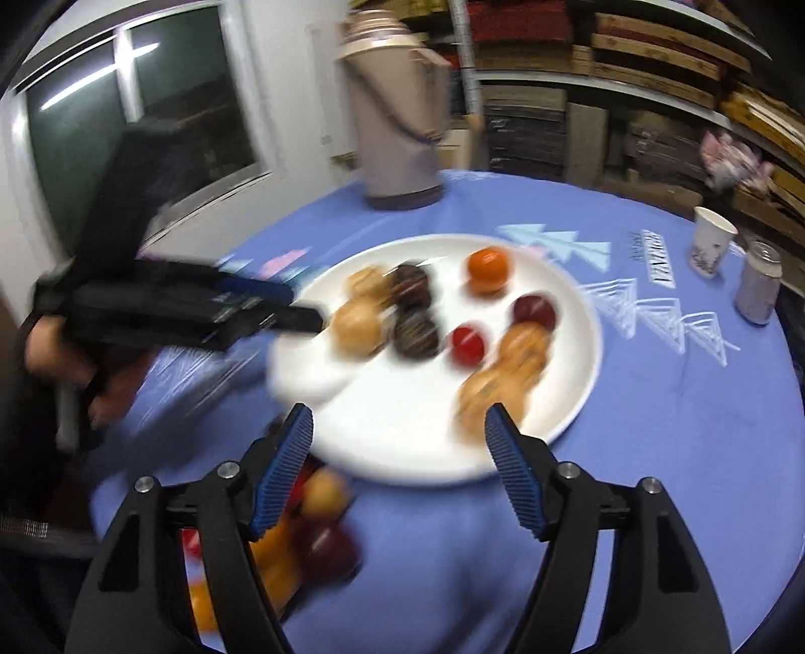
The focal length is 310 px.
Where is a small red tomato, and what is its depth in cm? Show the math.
Pixel: (468, 350)
Edges: (468, 324), (468, 366)
Size in the image = 366 - 324 = 42 px
Physical size ≈ 3.0 cm
Depth = focal length × physical size / size in the image = 310 × 3.0 / 42 = 22.1 cm
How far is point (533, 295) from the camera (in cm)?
21.6
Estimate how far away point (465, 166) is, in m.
1.222
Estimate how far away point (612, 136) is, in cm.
96.7
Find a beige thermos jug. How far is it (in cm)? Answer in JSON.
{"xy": [398, 82], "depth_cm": 36.7}
